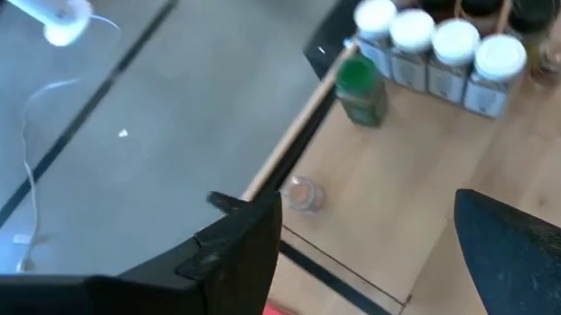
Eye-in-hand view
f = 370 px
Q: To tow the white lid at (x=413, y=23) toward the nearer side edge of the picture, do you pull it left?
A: no
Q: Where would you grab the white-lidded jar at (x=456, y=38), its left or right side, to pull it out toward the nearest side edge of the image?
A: right
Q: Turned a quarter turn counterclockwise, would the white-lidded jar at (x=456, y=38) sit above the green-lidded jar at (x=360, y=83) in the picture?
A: yes
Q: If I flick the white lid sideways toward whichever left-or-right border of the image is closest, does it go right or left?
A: right
